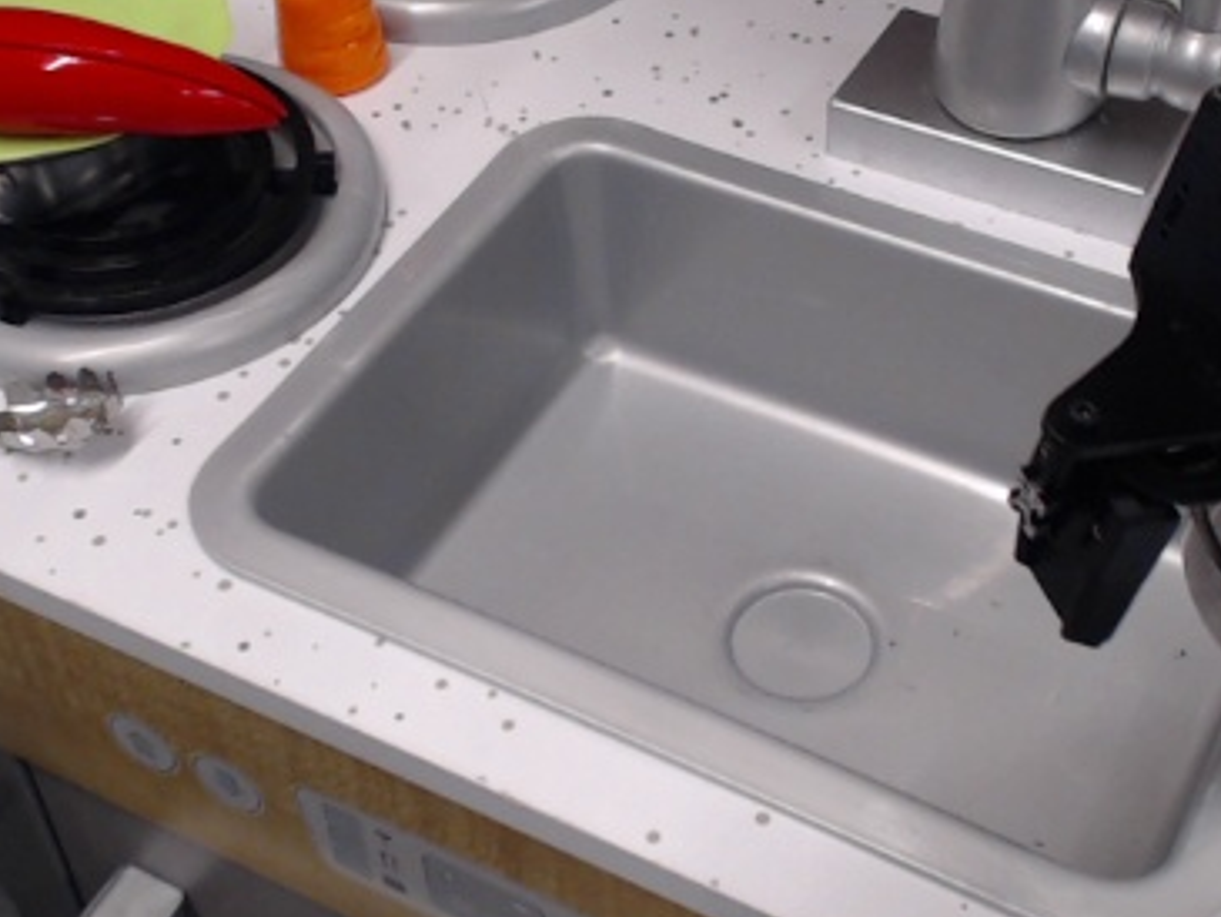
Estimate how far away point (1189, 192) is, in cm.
36.8
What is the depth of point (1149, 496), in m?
0.369
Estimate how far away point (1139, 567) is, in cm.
38.0
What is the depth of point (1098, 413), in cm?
36.1
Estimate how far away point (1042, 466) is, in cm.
37.5
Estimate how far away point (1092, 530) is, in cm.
37.4
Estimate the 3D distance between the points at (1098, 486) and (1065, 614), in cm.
4.8
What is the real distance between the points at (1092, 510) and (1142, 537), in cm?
1.0
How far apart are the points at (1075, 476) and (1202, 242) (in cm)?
4.8
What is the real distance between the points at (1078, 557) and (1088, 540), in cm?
0.6
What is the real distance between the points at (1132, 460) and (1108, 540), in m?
0.015
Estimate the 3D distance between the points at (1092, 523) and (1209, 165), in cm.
6.8
